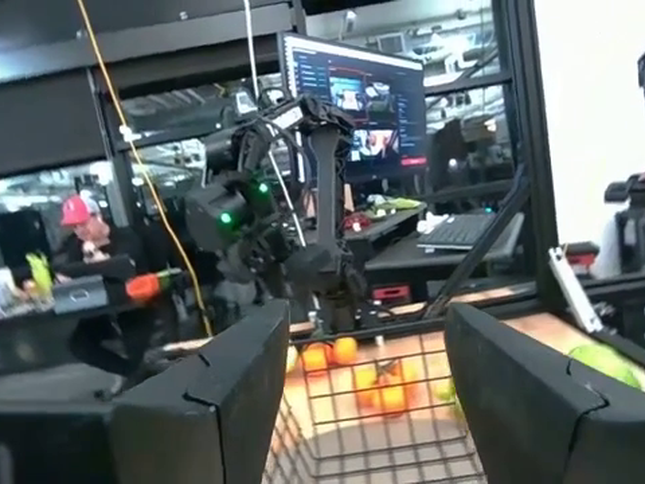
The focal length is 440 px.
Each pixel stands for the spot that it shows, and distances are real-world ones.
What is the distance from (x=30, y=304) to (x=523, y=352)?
2.521 m

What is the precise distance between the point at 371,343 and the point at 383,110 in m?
0.800

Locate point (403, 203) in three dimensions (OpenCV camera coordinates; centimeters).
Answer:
(27.6, -13.0, 147.4)

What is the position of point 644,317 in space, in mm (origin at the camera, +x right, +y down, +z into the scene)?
(556, 131, 732)

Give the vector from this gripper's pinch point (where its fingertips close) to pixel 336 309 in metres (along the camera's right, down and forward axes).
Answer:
(0.013, 0.101, 0.665)

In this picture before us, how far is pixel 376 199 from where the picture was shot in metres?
1.394

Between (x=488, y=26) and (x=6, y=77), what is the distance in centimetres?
347.6

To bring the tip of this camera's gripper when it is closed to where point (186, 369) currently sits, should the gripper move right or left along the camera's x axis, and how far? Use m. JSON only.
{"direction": "left", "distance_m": 0.034}

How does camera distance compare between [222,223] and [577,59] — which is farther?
[577,59]

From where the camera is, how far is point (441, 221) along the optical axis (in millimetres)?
1335

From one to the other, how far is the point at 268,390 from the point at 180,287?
8.275 ft

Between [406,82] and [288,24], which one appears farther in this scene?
[288,24]

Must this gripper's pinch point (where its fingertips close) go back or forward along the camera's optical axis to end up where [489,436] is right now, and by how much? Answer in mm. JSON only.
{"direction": "back", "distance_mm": 27}

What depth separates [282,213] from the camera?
2.048 feet

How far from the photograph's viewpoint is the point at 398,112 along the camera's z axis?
1.378m

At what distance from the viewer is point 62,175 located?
3086mm

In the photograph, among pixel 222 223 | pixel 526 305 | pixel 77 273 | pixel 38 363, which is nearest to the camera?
pixel 222 223

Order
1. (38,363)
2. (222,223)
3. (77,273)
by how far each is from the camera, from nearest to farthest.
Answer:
(222,223), (77,273), (38,363)

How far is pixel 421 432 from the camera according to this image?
50.3 cm

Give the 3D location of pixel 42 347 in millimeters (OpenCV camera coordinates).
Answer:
(-2116, 797, 3288)

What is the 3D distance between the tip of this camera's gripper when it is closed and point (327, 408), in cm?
53.2

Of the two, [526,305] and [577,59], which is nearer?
[526,305]

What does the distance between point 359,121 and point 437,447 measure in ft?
3.127

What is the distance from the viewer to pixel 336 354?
2.382 ft

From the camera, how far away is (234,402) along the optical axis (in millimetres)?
65

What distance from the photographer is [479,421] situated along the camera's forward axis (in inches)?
3.41

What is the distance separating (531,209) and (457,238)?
33.3 centimetres
